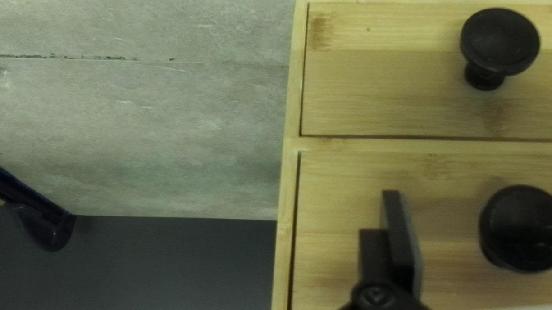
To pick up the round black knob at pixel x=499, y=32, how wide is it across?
~2.9 centimeters
